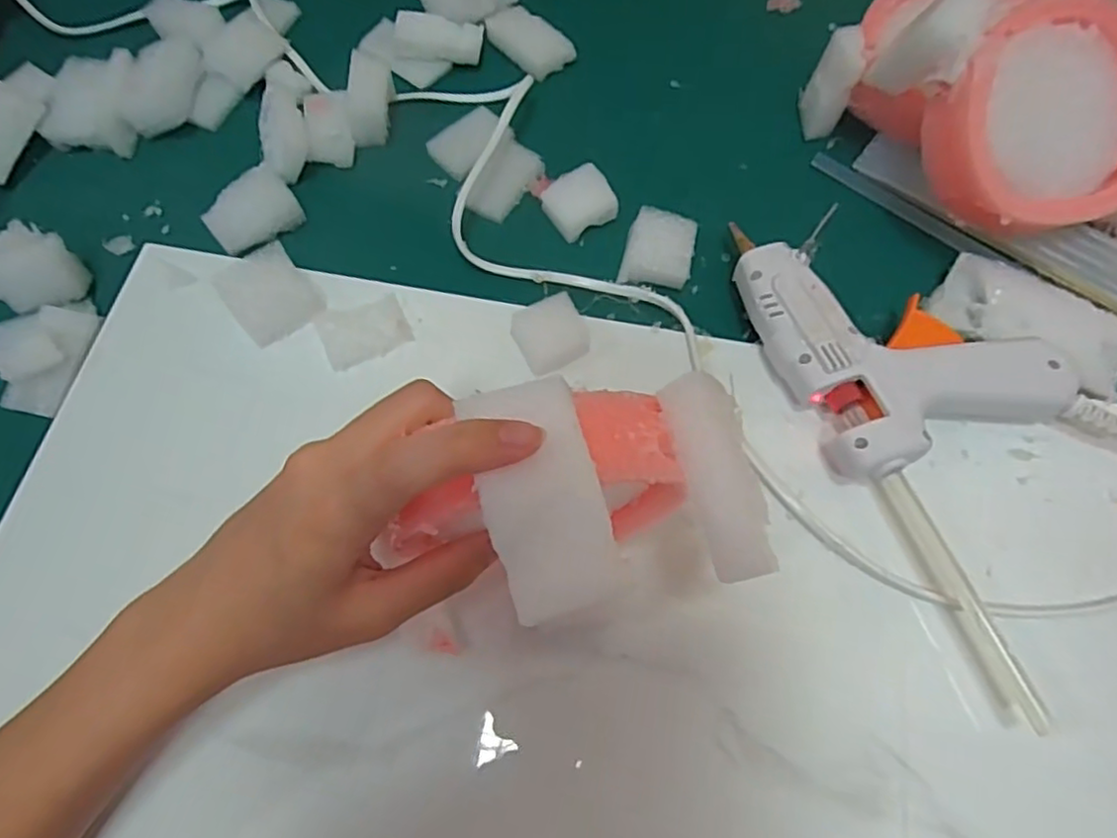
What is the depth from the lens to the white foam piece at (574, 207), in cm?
36.0
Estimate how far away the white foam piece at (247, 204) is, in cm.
35.9
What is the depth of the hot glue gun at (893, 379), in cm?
30.3
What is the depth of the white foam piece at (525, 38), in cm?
41.4
